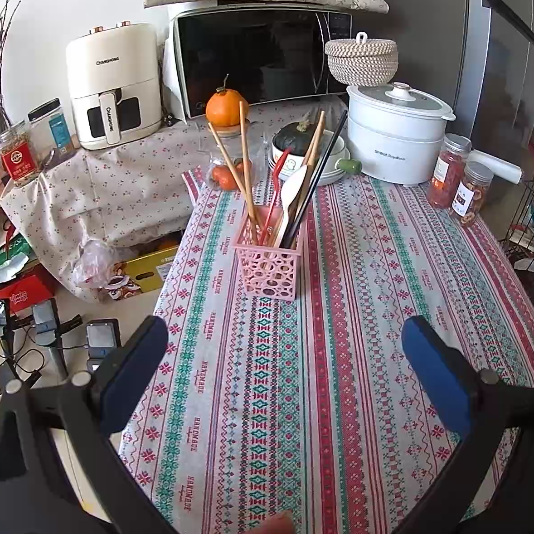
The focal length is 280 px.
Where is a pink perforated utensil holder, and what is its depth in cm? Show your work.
Position in the image: (269, 270)
Opposite edges: (236, 252), (298, 262)
Span in the image = √((298 − 236)² + (262 − 252)²) = 63 px
Physical span ≈ 7.1 cm
Distance = focal length × physical span ÷ span in the image = 280 × 7.1 ÷ 63 = 31.6 cm
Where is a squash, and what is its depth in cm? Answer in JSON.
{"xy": [221, 109], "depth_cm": 45.0}
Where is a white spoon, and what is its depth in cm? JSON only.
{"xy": [289, 191], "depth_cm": 30.3}
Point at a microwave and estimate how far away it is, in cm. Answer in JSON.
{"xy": [267, 47], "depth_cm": 52.6}
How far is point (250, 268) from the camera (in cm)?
32.5
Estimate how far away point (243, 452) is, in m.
0.217
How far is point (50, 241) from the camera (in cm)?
54.7
